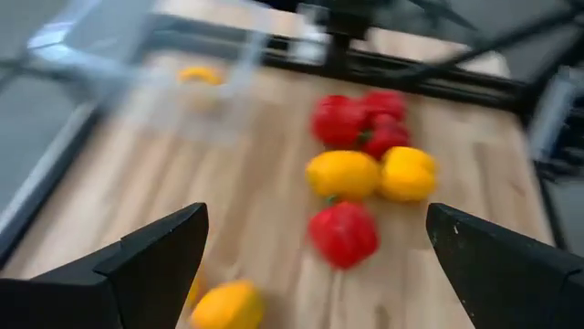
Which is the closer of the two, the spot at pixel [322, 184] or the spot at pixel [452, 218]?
The spot at pixel [452, 218]
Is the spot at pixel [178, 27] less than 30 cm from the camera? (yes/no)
No
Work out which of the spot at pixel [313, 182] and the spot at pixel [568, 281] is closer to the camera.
The spot at pixel [568, 281]
